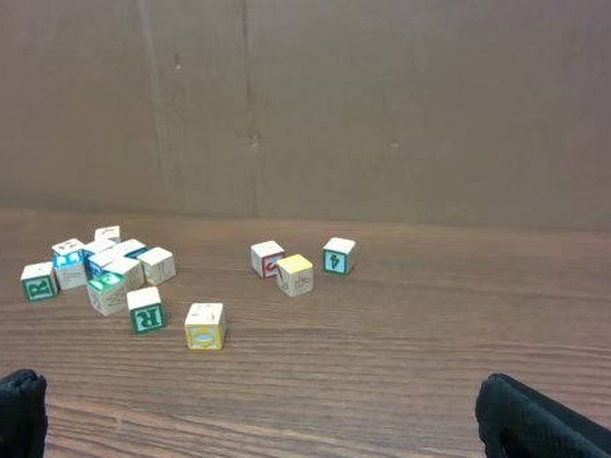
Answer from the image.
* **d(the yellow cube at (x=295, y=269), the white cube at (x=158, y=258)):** 0.158 m
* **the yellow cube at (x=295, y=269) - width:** 0.036 m
